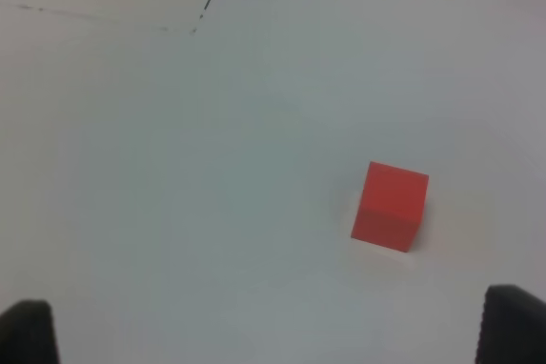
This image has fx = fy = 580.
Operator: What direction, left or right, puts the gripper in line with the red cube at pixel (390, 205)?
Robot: right
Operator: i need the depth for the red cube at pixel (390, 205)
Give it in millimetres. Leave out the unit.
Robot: 388
